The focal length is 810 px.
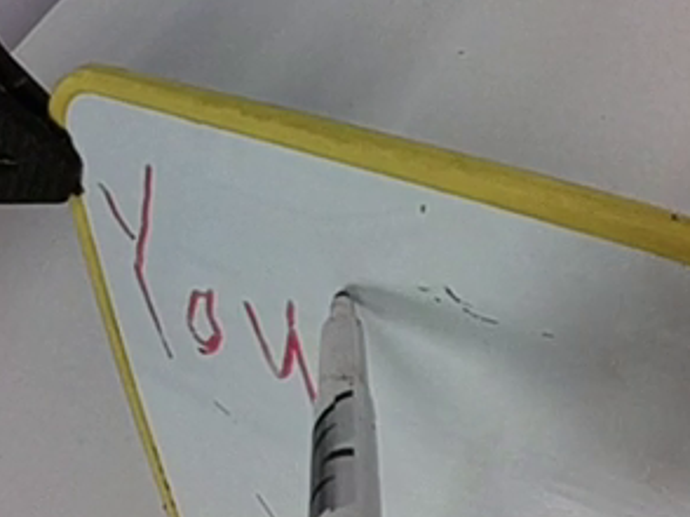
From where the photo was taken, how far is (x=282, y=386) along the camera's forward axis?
0.648 ft

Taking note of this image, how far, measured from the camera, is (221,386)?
0.21 meters

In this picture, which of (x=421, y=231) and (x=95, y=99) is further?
(x=95, y=99)

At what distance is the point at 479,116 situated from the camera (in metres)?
0.41

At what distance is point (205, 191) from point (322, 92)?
0.29 metres

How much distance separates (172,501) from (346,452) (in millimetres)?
187

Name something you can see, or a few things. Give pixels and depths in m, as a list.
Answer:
- marker (334, 440): 0.119 m

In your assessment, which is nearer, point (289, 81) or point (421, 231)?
point (421, 231)

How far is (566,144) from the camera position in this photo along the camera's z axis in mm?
384

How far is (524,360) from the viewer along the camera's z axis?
5.77 inches

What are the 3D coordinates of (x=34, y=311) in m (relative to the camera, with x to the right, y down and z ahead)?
(-0.174, 0.031, 0.432)

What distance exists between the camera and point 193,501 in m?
0.27

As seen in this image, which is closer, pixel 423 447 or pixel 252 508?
pixel 423 447

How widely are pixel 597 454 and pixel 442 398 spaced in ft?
0.11

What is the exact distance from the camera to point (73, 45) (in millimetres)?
554

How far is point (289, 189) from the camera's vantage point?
0.520 ft

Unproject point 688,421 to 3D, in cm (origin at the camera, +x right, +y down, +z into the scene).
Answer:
(6.0, 2.9, 13.1)

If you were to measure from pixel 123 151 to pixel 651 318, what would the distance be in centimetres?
12.2
